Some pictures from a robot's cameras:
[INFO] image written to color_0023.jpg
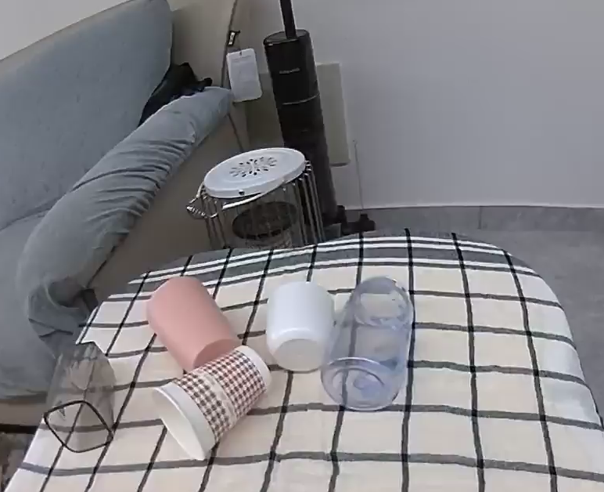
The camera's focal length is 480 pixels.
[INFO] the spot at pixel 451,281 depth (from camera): 20.8 inches
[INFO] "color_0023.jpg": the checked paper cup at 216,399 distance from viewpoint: 14.9 inches
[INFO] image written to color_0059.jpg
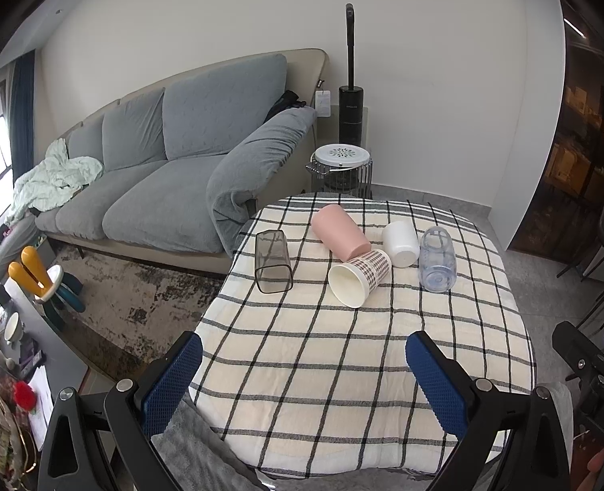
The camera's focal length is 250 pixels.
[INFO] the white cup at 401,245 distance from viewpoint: 15.9 inches
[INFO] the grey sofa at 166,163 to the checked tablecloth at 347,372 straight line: 55.2 inches
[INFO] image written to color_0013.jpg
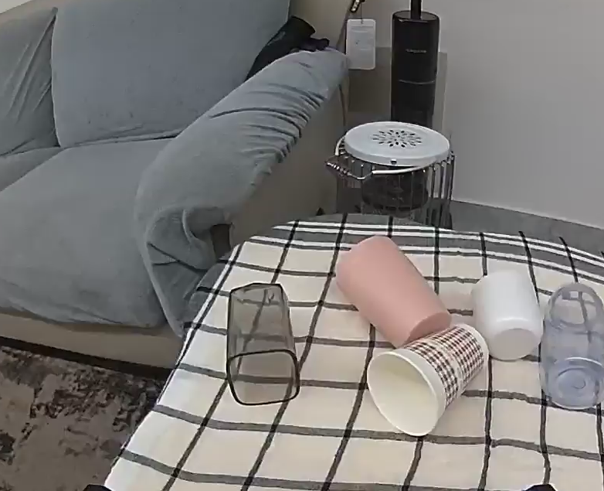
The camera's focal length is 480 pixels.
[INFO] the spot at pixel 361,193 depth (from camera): 33.7 inches
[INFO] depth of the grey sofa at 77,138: 51.8 inches
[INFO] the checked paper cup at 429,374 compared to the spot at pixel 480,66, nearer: the checked paper cup at 429,374
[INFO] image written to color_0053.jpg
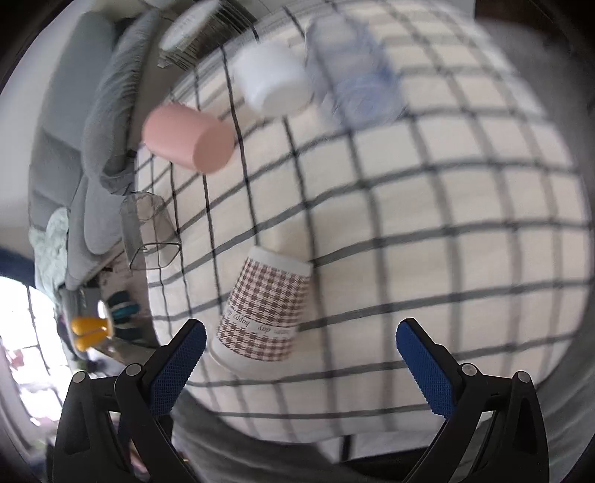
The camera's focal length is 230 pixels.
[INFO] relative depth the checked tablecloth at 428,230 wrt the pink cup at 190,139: -1.2 inches
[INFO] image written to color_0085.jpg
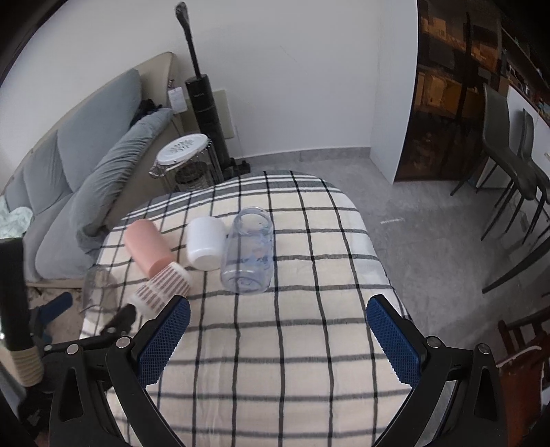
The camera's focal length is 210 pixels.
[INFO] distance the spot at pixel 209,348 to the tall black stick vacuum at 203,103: 38.4 inches
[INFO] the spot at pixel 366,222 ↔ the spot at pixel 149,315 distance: 39.6 inches
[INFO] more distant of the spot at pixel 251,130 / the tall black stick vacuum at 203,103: the spot at pixel 251,130
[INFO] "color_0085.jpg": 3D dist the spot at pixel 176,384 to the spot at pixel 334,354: 8.7 inches
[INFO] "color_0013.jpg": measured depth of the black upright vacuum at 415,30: 39.8 inches
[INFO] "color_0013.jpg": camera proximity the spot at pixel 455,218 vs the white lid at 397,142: the white lid at 397,142
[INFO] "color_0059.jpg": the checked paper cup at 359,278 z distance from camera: 13.5 inches
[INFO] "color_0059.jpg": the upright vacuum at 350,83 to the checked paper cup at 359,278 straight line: 40.7 inches
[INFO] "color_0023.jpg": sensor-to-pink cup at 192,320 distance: 18.2 inches
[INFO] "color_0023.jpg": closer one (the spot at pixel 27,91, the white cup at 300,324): the white cup at 300,324
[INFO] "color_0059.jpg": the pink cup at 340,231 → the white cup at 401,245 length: 4.4 inches
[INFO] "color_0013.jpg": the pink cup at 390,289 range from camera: 16.9 inches
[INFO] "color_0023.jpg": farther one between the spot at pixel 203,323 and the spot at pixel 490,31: the spot at pixel 490,31
